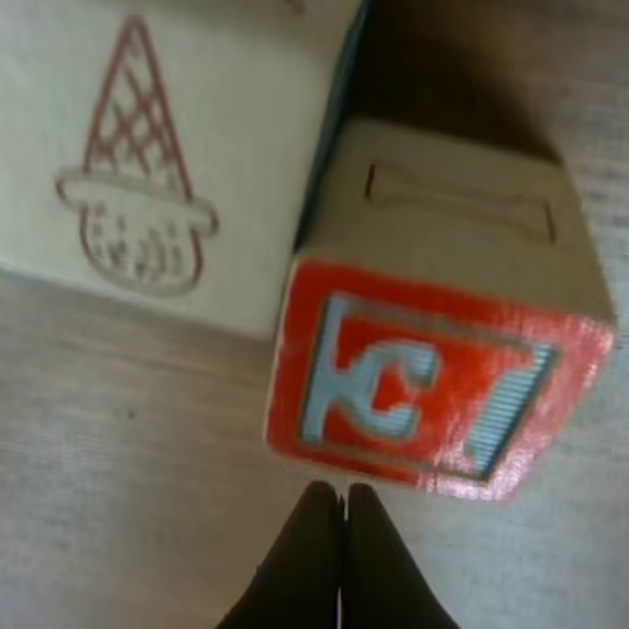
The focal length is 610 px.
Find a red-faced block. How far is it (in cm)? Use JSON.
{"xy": [448, 322], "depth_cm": 5.6}
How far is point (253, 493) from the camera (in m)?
0.133
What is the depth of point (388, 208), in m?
0.061
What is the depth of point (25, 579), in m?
0.179
